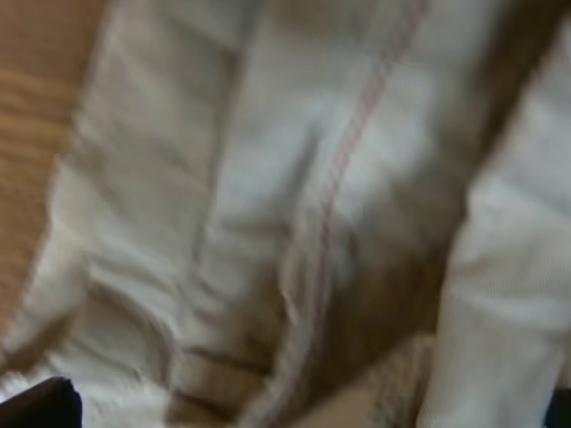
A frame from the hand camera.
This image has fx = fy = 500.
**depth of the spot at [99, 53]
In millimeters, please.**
141 millimeters

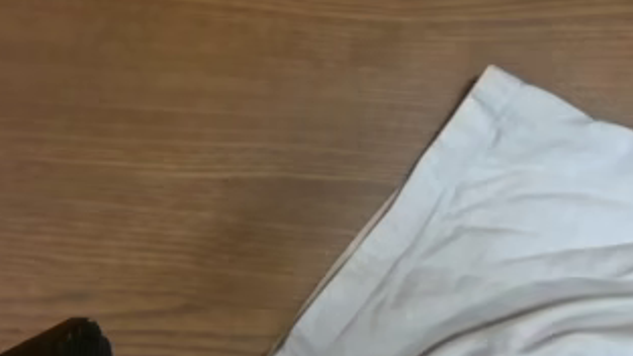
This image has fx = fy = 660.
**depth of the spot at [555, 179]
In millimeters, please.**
439 millimeters

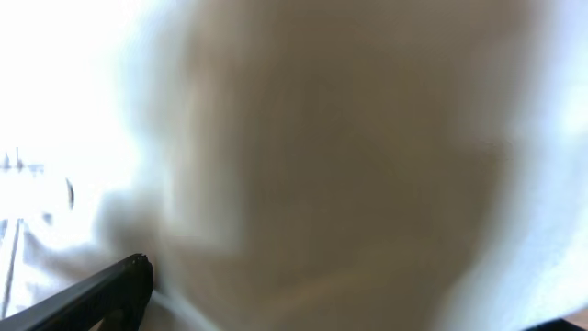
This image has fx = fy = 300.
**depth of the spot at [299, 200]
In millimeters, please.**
104 millimeters

